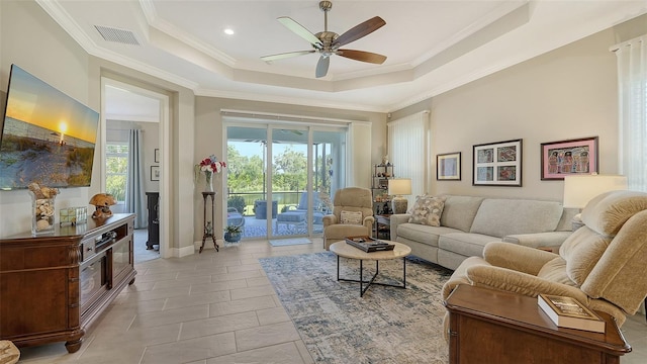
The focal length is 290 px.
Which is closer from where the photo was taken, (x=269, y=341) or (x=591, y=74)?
(x=269, y=341)

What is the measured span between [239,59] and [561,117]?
4.28m

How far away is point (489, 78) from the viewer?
4.05 m

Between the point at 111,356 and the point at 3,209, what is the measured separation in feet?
4.36

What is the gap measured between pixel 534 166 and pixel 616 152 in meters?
0.80

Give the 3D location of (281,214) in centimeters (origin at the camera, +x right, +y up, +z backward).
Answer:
(-86, -67, -592)

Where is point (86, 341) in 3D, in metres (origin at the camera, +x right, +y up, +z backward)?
(-1.81, -1.21, -2.20)

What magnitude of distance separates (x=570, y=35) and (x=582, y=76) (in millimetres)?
460

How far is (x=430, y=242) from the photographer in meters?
3.82

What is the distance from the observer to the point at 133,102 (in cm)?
589

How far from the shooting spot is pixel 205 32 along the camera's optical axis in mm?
3547

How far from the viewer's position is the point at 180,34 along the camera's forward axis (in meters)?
3.56

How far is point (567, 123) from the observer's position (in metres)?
3.18

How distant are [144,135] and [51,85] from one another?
4.96 metres

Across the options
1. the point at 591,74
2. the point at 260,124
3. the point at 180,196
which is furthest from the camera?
the point at 260,124

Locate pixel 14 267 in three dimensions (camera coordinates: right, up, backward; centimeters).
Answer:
(-207, -57, -193)

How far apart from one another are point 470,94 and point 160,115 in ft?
15.6

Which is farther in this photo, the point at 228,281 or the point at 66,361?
the point at 228,281

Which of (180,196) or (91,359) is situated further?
(180,196)

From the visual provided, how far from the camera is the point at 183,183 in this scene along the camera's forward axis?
4.62m

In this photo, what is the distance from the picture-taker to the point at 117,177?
7199 mm

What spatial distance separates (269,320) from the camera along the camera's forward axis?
2.52 metres

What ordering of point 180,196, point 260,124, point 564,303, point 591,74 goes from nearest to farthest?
point 564,303 < point 591,74 < point 180,196 < point 260,124
